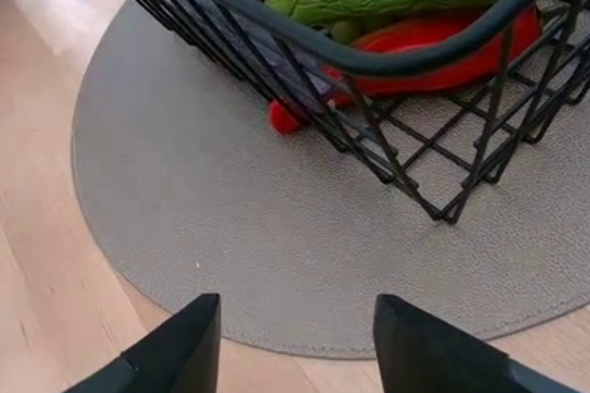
### What sign is the basket at [387, 148]'s horizontal offset from centre if rightward counts as positive, negative or positive?
Options: positive | negative
positive

### If the arm reached for the image centre instead of the red pepper at [433, 26], which way would it be off from the red pepper at [433, 26], right or left?
Options: right | left
left

